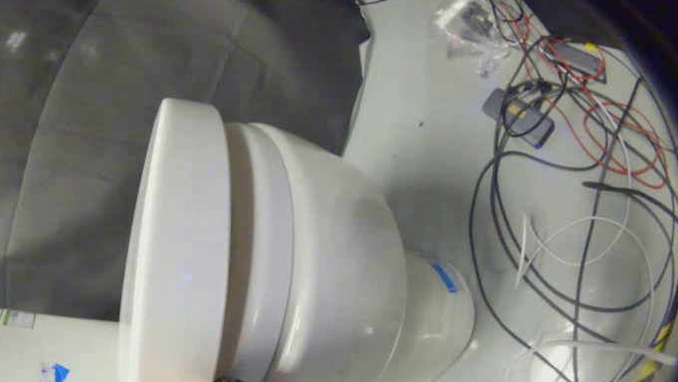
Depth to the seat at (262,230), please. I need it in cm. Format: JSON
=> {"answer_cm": 14.3}
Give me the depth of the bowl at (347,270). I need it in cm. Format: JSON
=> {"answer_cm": 15.6}
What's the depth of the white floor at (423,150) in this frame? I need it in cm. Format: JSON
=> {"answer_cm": 55.7}
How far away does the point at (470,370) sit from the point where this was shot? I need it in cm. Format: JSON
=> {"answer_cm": 34.0}
